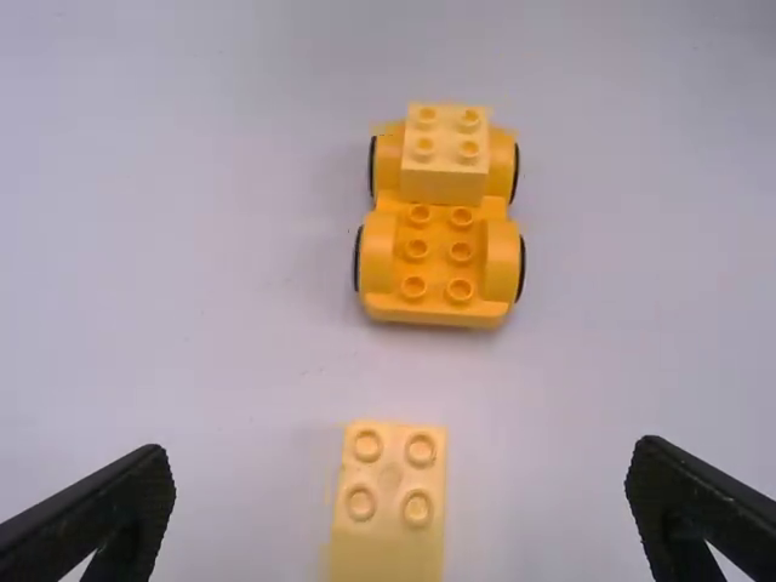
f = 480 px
Exercise: find the lateral displacement from the fingertips to the light yellow block at column 389, row 503. [centimeters]

0.3 centimeters left

wrist camera vertical offset from the gripper's centerline to the light yellow block at column 389, row 503
[centimeters]

3.8 centimeters down

How much farther forward along the gripper's axis is the light yellow block at column 389, row 503 than the fingertips? [centimeters]

About 2.3 centimeters

